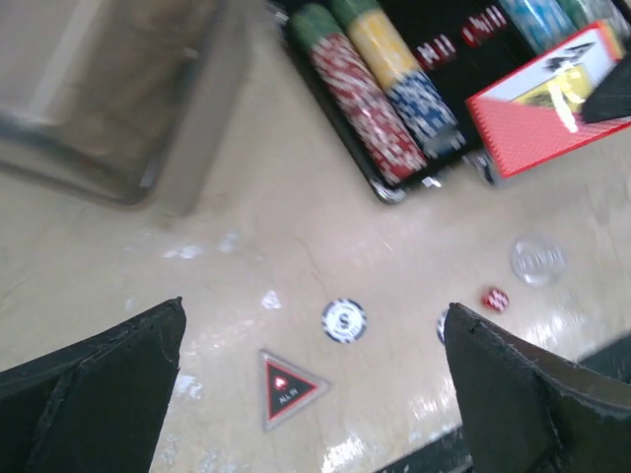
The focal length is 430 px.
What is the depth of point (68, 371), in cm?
8.3
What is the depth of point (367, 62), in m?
0.390
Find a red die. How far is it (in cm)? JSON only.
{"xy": [495, 300], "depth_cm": 38.3}
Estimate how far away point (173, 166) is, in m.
0.304
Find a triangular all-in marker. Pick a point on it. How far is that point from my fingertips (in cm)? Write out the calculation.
Where the fingertips would meet: at (314, 309), depth ≈ 14.8 cm
Triangular all-in marker: at (295, 388), depth ≈ 37.8 cm
Ahead = object depth - fingertip depth = 37.8 - 14.8 = 23.0 cm
Right of the fingertips ≈ -3.0 cm
Down from the fingertips ≈ 10.8 cm
Total distance = √(ahead² + right² + down²) = √(23.0² + (-3.0)² + 10.8²) = 25.6 cm
